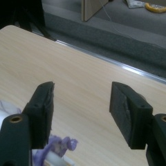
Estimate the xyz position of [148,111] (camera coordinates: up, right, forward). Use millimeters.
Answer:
(-13, 30, 72)

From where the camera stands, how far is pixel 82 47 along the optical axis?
56.37 inches

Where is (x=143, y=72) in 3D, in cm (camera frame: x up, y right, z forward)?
(8.3, 46.7, 121.9)

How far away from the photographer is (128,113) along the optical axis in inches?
3.16

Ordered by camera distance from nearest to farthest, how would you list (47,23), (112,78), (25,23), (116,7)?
1. (112,78)
2. (25,23)
3. (47,23)
4. (116,7)

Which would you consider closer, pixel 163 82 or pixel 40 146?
pixel 40 146

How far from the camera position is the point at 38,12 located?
4.597 ft

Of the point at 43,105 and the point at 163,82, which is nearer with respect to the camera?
the point at 43,105

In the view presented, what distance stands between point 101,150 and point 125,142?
51 millimetres

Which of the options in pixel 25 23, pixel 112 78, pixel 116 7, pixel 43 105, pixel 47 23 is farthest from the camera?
pixel 116 7

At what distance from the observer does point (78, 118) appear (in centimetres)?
33.4

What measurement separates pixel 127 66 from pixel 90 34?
20.85 inches

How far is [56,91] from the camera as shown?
1.237 ft

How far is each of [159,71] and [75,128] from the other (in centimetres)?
112.5

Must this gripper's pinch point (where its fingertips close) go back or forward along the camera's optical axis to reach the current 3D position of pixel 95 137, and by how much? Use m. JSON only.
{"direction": "forward", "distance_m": 0.196}

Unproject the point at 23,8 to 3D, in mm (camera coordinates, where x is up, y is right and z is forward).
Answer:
(694, -557, 1345)

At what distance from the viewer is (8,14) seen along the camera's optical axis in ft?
4.221

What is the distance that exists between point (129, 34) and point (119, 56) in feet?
1.079

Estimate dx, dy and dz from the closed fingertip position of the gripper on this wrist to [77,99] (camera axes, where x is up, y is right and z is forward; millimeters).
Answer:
(-32, -12, 251)

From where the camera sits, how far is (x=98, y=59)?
0.449m

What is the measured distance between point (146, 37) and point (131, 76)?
4.111ft

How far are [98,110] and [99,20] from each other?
1.538 m

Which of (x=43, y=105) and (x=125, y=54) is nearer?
(x=43, y=105)

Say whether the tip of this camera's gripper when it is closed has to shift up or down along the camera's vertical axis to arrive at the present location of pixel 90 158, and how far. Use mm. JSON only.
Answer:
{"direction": "down", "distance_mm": 134}

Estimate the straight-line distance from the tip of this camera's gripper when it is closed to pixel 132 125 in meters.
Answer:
0.047

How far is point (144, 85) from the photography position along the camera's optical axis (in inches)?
15.40

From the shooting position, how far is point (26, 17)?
4.691 ft
